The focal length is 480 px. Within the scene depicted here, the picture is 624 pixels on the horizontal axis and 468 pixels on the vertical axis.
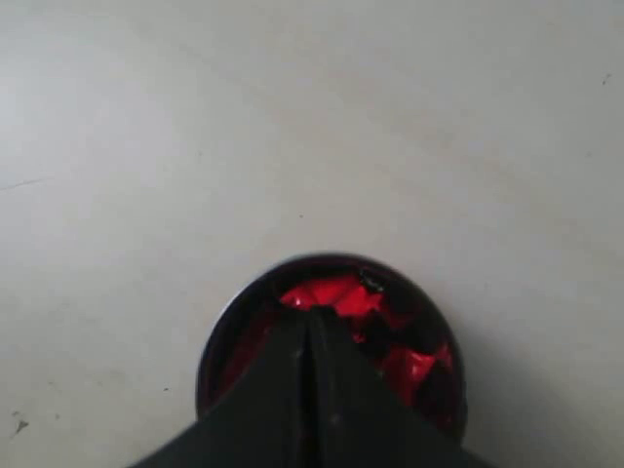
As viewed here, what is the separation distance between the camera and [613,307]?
194mm

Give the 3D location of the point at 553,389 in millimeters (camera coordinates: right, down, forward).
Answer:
(95, 69, 189)

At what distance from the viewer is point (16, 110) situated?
0.706 ft

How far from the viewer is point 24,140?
212 millimetres

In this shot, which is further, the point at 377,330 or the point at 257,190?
the point at 257,190

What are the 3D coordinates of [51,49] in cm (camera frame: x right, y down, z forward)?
(-11.8, -7.5, 22.0)

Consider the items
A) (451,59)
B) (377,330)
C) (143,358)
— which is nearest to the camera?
(377,330)

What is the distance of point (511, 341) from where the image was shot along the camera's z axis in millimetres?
193

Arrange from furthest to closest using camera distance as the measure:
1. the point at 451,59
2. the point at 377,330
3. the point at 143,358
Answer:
the point at 451,59
the point at 143,358
the point at 377,330

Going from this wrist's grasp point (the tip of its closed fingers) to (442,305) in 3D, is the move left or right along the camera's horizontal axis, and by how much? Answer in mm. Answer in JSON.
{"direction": "right", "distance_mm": 54}

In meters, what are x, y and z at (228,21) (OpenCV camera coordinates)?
(-0.037, -0.087, 0.221)

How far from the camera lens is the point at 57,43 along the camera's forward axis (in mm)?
221

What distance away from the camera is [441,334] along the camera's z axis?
12.5 centimetres

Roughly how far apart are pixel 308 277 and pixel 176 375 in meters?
0.095

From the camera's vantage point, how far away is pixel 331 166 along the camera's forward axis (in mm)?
207

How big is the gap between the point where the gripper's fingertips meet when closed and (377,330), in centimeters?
2.1

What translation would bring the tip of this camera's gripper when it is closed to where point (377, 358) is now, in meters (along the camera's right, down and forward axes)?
(0.019, 0.008, 0.011)

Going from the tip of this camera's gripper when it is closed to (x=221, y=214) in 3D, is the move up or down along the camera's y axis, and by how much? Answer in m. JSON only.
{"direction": "up", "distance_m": 0.031}

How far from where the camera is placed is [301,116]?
0.212 m

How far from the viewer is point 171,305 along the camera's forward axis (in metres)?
0.198

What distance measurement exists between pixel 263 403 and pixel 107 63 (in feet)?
0.631

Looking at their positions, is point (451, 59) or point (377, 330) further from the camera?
point (451, 59)

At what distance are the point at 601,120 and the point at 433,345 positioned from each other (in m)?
0.144

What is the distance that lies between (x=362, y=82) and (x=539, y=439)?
0.529 feet

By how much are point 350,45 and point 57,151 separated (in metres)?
0.138

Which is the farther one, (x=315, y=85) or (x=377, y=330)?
(x=315, y=85)

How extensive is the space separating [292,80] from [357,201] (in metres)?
0.062
